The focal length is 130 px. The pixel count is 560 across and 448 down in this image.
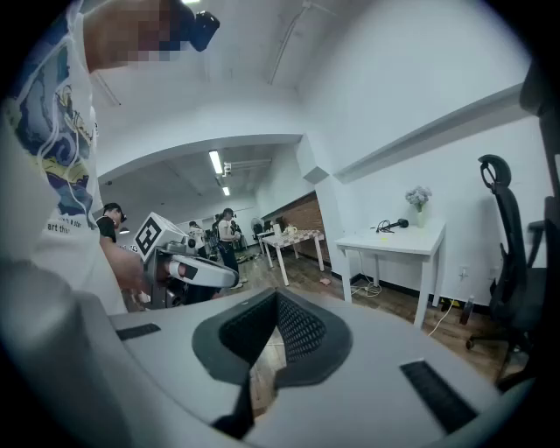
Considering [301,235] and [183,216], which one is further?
[183,216]

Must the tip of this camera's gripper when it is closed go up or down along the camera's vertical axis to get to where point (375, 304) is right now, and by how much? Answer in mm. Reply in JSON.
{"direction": "down", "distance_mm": 841}

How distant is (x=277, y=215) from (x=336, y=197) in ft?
10.77

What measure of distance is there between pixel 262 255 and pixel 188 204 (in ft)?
13.81

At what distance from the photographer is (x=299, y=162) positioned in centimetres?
197.7

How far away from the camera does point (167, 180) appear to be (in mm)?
3715

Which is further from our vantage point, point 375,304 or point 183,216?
point 183,216

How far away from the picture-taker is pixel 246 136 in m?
1.46

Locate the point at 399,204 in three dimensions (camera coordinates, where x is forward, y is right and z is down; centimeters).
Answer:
(102.0, 115.0, -16.9)

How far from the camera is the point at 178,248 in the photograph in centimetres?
19.0

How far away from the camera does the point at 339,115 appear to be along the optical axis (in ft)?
4.00

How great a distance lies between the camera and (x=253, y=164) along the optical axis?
3844mm

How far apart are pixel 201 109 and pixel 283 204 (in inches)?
110.60

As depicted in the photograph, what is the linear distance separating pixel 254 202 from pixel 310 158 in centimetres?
498.4

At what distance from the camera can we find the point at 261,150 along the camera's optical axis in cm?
361.3

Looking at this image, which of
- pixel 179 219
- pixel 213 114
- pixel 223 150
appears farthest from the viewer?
pixel 179 219

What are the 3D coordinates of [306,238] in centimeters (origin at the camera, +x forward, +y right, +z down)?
(225.5, 45.9, 28.7)

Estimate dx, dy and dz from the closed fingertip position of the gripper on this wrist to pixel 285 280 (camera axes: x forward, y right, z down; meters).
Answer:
(2.001, 0.100, 0.927)

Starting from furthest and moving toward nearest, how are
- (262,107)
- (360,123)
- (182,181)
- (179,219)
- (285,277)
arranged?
(179,219), (182,181), (285,277), (262,107), (360,123)

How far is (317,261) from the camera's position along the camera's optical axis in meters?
2.85

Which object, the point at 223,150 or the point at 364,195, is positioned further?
the point at 223,150

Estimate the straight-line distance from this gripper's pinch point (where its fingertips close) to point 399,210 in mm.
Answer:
1497

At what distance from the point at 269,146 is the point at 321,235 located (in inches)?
111.62

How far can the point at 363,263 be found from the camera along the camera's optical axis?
1589 mm

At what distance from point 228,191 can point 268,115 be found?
4.92 m

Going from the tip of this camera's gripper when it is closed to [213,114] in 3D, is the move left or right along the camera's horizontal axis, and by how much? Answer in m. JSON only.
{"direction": "left", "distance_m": 0.865}

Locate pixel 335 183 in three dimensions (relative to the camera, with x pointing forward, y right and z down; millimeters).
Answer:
(1639, 731, -509)
